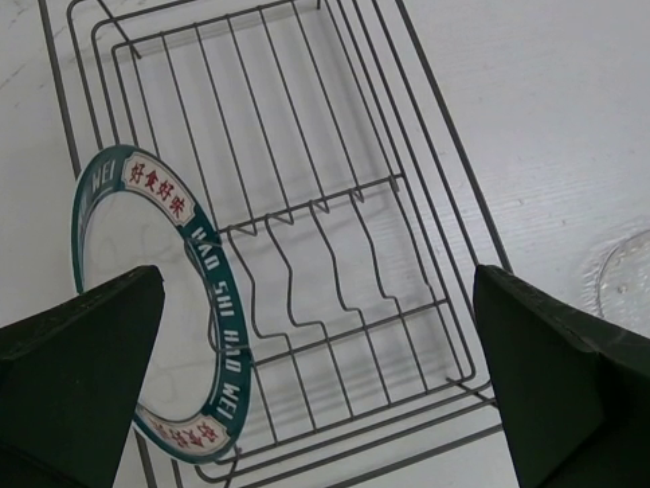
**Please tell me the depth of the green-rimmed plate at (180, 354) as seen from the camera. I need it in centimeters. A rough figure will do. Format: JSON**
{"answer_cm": 37}

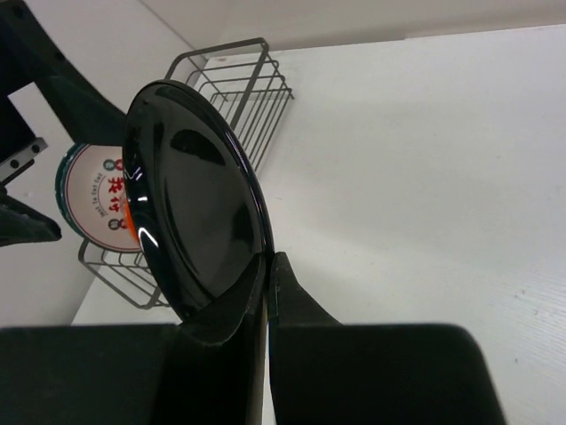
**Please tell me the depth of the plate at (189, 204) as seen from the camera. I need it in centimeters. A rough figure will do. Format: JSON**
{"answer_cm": 18}

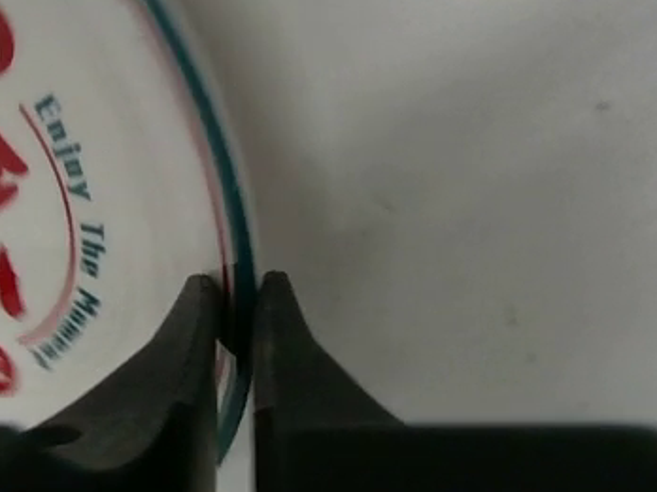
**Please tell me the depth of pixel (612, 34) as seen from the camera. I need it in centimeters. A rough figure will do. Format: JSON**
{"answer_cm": 13}

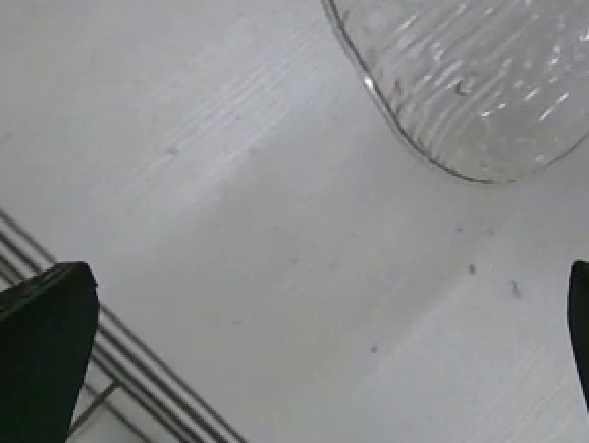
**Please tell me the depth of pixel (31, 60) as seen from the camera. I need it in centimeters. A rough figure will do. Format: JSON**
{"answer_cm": 41}

